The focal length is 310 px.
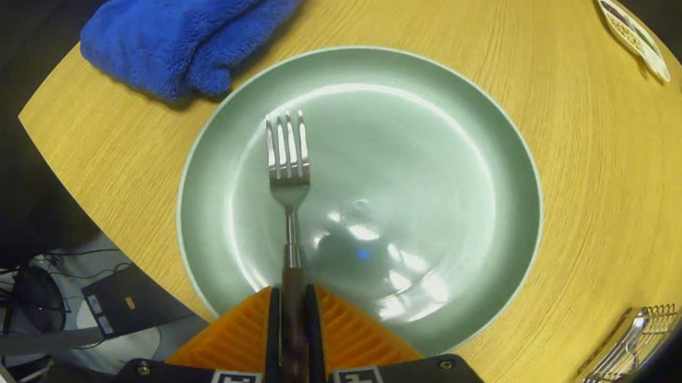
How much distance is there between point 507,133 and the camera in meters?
0.165

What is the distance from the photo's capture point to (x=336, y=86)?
18.8cm

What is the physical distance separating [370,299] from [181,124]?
18.0 cm

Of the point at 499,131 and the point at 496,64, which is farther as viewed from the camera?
the point at 496,64

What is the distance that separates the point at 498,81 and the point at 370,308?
21.6 centimetres

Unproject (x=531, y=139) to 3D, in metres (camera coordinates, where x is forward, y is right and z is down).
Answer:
(0.200, 0.149, -0.042)

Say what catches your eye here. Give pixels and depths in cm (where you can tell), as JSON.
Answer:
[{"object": "fork", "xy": [288, 164], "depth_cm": 17.8}, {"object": "table", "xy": [573, 103]}, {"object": "green plate", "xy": [480, 133], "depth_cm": 17.8}, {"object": "blue towel", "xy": [194, 15], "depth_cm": 14.9}]

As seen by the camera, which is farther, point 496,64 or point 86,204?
point 496,64

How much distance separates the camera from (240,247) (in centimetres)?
16.3

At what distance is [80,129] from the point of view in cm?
18.4

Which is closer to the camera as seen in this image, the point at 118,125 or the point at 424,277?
the point at 424,277

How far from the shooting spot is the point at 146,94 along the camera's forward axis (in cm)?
19.7

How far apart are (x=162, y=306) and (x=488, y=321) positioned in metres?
0.471

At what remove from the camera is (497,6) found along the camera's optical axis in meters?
0.246

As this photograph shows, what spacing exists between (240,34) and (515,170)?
0.201 meters

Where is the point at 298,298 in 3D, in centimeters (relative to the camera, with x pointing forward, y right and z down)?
(13.5, -1.9, 5.8)

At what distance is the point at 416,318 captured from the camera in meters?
0.152

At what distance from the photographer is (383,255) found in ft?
0.544
